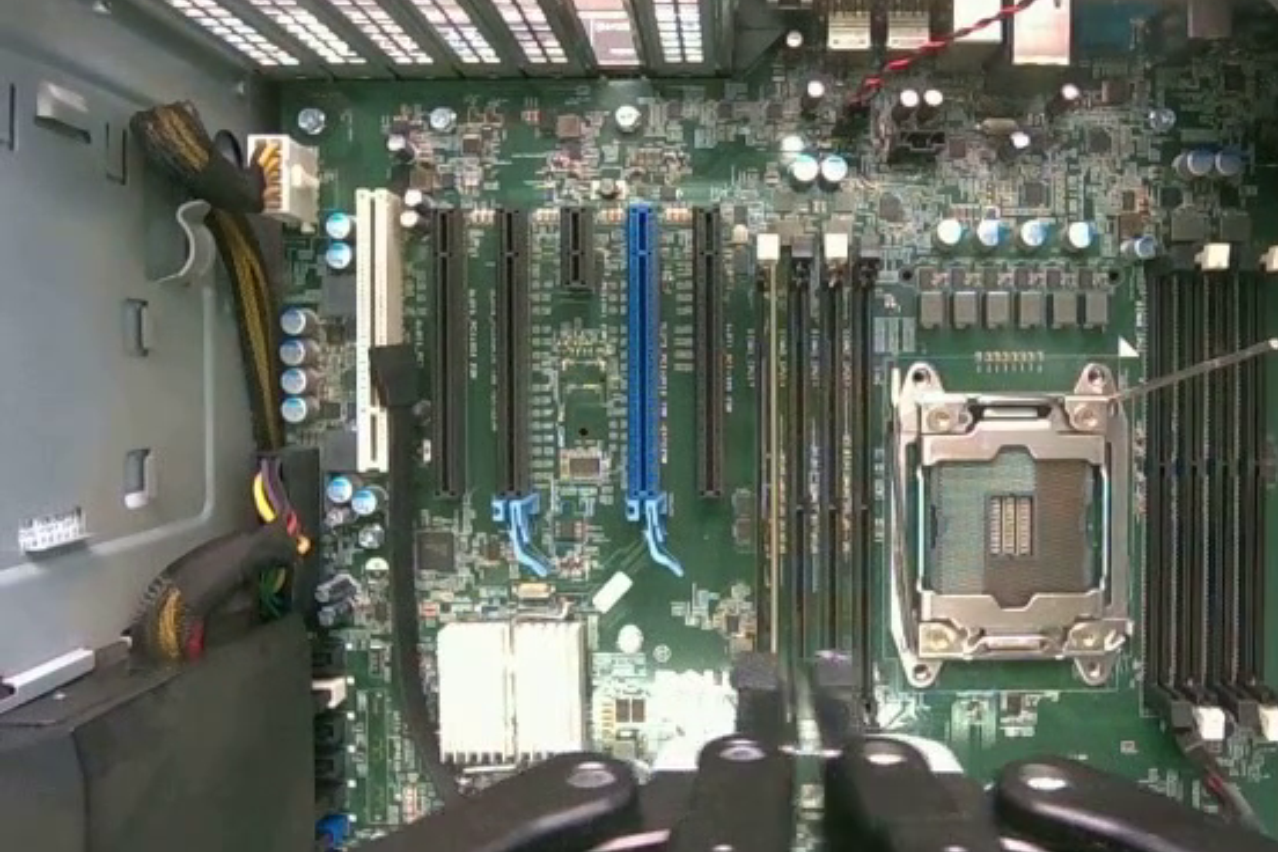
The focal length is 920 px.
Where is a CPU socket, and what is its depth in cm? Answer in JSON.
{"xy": [1010, 491], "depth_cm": 28.9}
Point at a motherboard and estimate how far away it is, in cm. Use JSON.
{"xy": [804, 383], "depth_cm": 28.9}
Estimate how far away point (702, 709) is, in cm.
29.1
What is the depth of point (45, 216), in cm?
20.0
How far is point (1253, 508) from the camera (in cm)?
29.0
